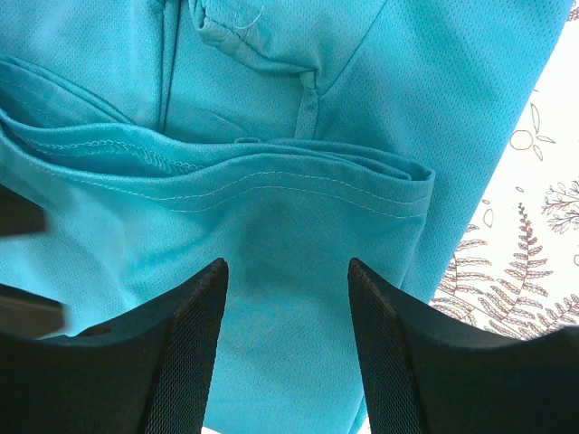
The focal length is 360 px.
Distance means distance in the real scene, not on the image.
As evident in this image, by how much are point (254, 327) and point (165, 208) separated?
7.2 cm

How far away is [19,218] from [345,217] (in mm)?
155

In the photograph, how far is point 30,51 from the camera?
0.559ft

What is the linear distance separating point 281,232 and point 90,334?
0.319 feet

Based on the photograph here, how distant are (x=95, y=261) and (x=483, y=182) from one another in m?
0.189

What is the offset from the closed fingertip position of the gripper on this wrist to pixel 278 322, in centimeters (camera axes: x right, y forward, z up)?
(-0.4, 2.5, -3.1)

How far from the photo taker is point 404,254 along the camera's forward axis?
149 mm

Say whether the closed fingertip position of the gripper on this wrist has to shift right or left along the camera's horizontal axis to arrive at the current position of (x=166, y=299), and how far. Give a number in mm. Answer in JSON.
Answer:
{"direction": "left", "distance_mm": 33}

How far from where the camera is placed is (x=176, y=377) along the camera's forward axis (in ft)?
0.280

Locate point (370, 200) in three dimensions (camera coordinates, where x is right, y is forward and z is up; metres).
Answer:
(0.033, 0.144, 0.008)

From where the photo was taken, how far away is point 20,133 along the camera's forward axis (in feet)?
0.519

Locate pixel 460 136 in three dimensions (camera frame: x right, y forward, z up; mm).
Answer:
(66, 138, 33)

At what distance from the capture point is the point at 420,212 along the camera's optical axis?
0.467 ft

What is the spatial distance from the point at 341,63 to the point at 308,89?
1.6cm

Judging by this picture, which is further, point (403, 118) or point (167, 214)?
point (167, 214)

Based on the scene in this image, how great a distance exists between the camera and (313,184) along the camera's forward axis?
0.486 feet

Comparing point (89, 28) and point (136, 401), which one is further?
point (89, 28)

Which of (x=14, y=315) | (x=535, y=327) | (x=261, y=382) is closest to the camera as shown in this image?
(x=14, y=315)

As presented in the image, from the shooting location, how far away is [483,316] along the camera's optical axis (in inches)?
6.46

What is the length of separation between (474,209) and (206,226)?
11.7 cm

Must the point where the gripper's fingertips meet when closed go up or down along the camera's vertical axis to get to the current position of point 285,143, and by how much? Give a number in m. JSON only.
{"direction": "up", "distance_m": 0.051}

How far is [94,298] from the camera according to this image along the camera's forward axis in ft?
0.627

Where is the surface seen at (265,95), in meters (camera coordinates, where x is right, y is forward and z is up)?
(-0.010, 0.151, 0.053)

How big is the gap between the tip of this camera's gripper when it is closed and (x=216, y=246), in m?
0.037

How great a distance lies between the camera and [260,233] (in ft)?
0.529

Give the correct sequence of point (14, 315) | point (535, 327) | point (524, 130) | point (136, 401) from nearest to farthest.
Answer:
point (136, 401), point (14, 315), point (524, 130), point (535, 327)
